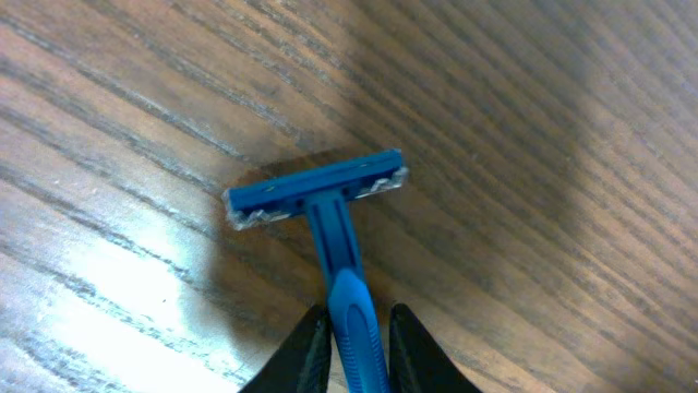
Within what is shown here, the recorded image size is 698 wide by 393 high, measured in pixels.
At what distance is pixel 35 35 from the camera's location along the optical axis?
76mm

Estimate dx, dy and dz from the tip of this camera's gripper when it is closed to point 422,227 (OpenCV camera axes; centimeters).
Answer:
(2.1, -2.5, 0.5)

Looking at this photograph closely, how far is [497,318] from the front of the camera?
11.0 centimetres

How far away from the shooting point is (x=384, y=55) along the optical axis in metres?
0.091

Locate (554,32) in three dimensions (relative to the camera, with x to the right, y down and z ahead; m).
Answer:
(0.057, -0.047, 0.099)

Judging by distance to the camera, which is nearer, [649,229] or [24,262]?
[24,262]

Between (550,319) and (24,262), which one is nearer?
(24,262)

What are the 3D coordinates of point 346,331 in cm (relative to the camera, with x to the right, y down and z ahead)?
(-0.1, 3.3, 8.6)

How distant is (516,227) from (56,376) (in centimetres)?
12.9

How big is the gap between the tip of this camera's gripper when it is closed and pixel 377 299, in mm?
11

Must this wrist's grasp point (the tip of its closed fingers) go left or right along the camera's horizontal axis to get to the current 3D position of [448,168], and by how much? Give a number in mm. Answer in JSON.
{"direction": "right", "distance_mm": 28}

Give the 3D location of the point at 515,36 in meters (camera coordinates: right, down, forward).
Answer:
(0.045, -0.044, 0.097)

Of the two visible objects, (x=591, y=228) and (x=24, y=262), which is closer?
(x=24, y=262)

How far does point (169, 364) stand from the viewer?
0.300 feet

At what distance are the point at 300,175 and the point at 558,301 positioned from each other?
9.3cm

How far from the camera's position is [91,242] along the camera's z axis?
0.273 feet

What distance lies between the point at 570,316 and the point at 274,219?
0.332ft

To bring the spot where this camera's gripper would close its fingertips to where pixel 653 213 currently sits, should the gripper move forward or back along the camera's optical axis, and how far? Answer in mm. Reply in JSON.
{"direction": "forward", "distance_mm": 21}

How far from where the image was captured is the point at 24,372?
0.085m

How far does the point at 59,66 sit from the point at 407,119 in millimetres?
82

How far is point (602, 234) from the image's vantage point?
0.372 feet

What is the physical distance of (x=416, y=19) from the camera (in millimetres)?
91

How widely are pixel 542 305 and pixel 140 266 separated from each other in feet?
0.386

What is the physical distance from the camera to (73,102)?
0.079 m
